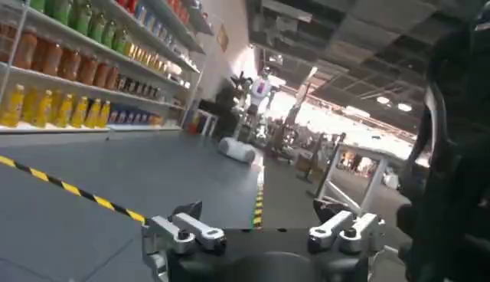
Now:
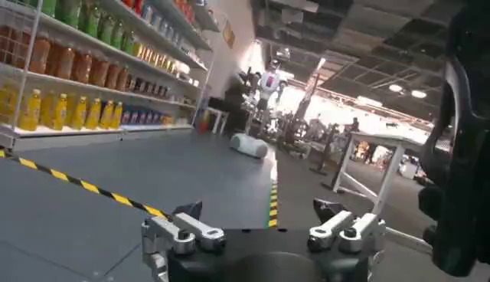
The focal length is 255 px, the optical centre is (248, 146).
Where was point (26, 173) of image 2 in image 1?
[4, 172]
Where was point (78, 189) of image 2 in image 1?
[58, 191]
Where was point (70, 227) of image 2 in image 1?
[48, 231]
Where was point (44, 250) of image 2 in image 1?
[17, 256]
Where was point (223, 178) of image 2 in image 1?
[209, 183]
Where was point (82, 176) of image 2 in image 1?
[63, 177]
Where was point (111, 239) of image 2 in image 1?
[90, 244]
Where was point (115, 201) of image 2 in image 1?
[97, 204]
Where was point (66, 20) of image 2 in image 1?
[56, 16]
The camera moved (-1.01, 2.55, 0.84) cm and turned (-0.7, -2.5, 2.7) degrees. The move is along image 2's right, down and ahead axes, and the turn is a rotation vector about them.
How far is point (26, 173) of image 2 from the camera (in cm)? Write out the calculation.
Same point in image 1: (4, 172)
Lens distortion: small
Corrected for the turn = (4, 172) rotated by (0.7, 2.5, -2.7) degrees = (26, 179)
Disparity in y = 179 − 173 = 6 px, too small to triangulate
Depth ≈ 125.0 cm
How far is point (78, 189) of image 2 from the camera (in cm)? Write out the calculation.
Same point in image 1: (58, 191)
Lens distortion: small
Corrected for the turn = (58, 191) rotated by (0.7, 2.5, -2.7) degrees = (77, 195)
Disparity in y = 195 − 189 = 6 px, too small to triangulate
Depth ≈ 124.3 cm
